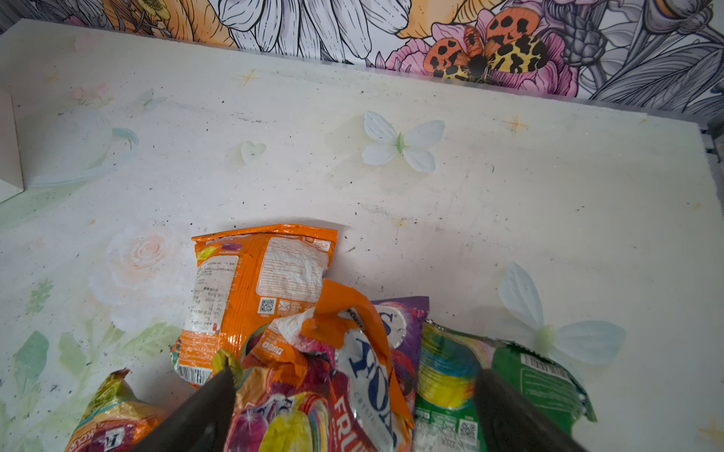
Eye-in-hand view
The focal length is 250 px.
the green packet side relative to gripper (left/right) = right
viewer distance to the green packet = 19.3cm
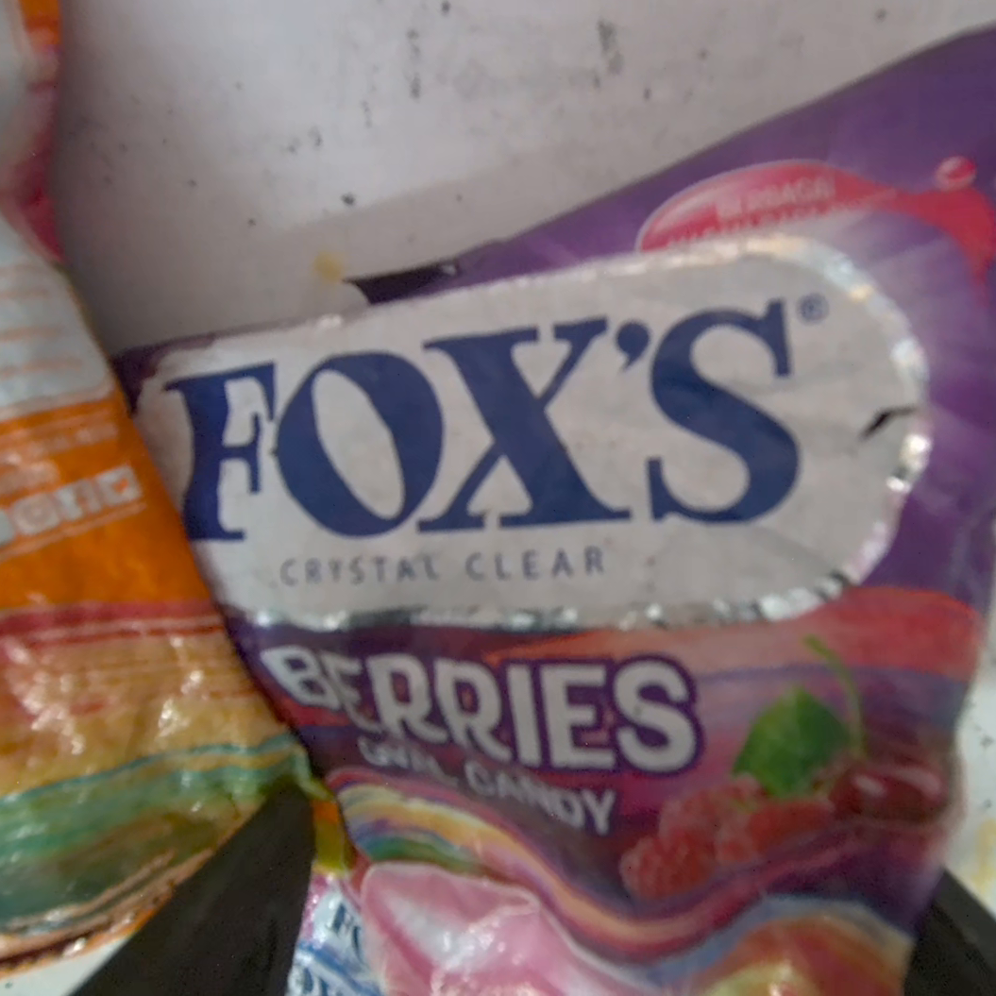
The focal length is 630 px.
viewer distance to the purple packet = 6.8cm
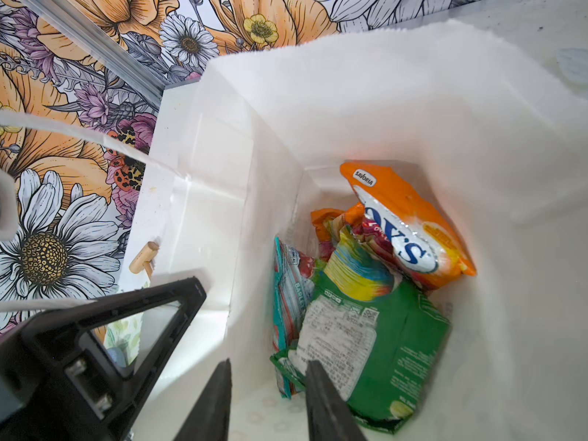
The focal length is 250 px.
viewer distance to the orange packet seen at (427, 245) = 17.1cm
